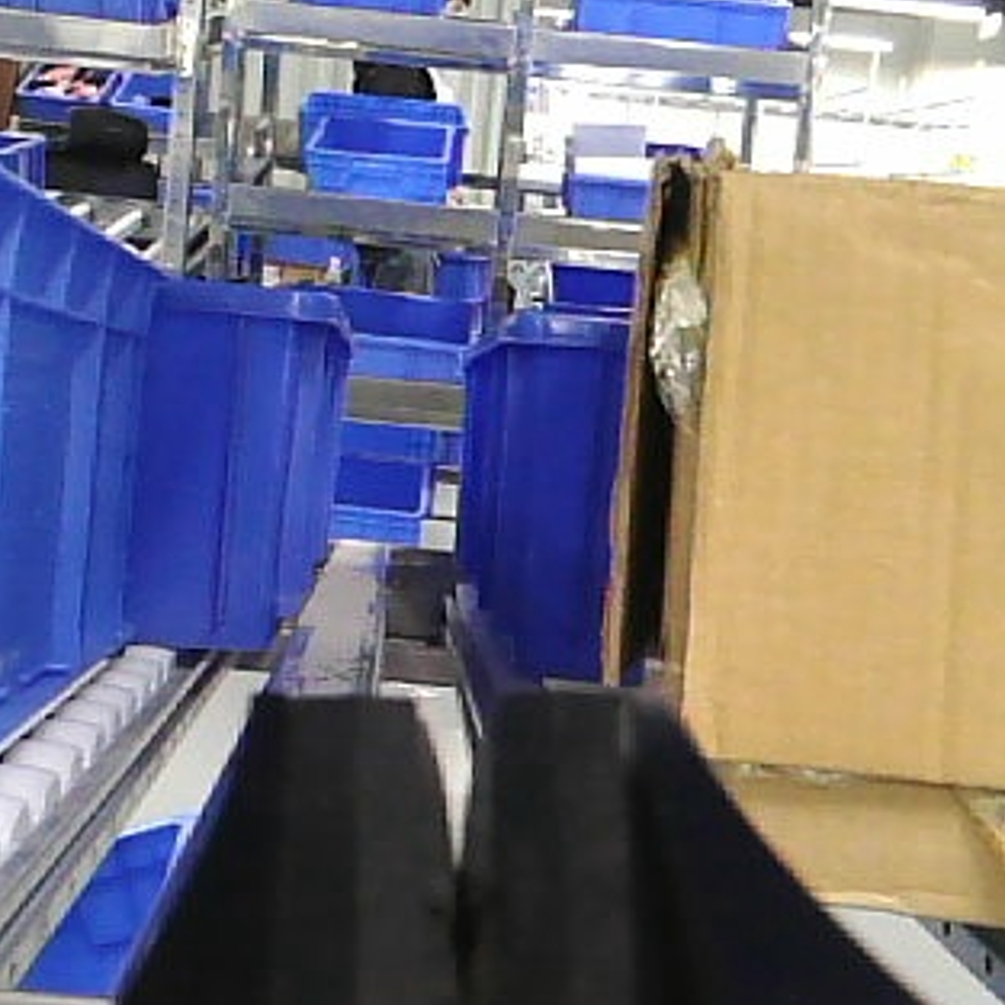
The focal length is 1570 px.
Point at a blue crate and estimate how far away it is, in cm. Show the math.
Pixel: (245, 358)
Edge pixels: (219, 647), (255, 286)
Span in pixels = √((255 − 219)² + (647 − 286)²) = 363 px
True span ≈ 17.0 cm
Depth = focal length × true span ÷ span in pixels = 1570 × 17.0 ÷ 363 = 73.5 cm
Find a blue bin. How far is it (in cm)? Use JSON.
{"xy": [544, 396], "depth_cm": 74.4}
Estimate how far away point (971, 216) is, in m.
0.416
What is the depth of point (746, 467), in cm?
41.4
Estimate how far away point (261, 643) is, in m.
0.745
